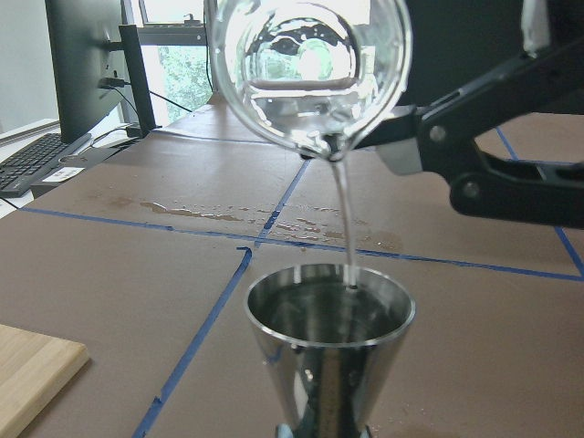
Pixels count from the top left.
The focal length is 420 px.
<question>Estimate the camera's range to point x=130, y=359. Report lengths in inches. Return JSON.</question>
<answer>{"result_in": 15.4}</answer>
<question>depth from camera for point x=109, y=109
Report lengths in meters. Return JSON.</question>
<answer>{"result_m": 1.044}</answer>
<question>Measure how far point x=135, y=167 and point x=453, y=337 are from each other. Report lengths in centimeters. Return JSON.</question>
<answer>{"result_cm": 65.3}</answer>
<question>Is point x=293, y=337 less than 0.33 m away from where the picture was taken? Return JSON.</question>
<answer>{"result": true}</answer>
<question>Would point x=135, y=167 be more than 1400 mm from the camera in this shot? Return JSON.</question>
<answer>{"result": false}</answer>
